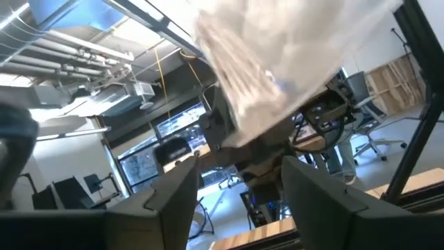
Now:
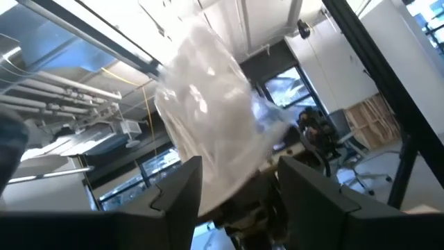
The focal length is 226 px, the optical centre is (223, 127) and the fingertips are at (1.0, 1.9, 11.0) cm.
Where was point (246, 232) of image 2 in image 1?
[261, 180]
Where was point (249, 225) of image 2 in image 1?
[266, 171]
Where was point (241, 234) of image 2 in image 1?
[256, 181]
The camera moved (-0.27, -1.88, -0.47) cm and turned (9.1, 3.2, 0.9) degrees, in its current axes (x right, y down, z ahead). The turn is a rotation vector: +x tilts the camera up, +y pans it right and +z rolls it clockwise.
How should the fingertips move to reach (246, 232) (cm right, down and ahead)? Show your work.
Match in image 1: (261, 180)
Lens distortion: small, but the point shifts too little to triangulate reliably
Depth by eye ≈ 24.4 cm
Right of the camera ≈ 2.5 cm
Down from the camera ≈ 11.5 cm
From the fingertips = (right, down, depth) − fingertips = (2.5, 11.5, 24.4) − (1.0, 1.9, 11.0) = (1.5, 9.6, 13.4) cm
Would the fingertips close on that exact spot? no
